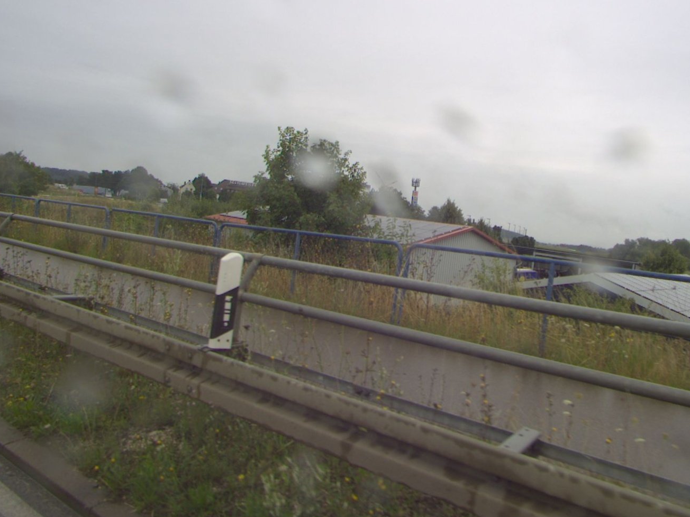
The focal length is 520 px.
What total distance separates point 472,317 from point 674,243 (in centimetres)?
5744

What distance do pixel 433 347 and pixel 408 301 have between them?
3.65 ft

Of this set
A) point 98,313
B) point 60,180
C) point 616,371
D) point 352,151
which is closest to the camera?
point 98,313

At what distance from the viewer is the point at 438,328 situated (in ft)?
21.2

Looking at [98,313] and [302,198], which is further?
[302,198]

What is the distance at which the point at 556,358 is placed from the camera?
18.7 ft

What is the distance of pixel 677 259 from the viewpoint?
5195 cm

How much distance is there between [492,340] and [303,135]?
536 inches

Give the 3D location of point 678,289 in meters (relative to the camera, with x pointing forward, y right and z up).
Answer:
(5.94, 4.04, -0.37)

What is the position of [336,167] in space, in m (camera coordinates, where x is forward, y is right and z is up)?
(17.64, -0.25, 2.94)

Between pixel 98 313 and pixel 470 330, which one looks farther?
pixel 470 330

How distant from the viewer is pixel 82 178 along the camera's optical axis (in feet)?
153

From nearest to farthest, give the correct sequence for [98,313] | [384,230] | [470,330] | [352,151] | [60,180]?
1. [98,313]
2. [470,330]
3. [384,230]
4. [352,151]
5. [60,180]

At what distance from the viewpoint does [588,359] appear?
17.8ft

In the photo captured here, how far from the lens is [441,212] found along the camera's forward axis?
7399cm

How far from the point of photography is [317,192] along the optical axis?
17380mm

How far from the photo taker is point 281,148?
714 inches

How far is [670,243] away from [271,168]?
51.5m

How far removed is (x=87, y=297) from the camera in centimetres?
533

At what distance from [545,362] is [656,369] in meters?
1.12

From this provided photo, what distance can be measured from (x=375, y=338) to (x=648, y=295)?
54.1ft

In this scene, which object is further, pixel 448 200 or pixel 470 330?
pixel 448 200

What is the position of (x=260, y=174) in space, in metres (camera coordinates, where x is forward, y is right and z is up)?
(18.03, -2.80, 2.73)
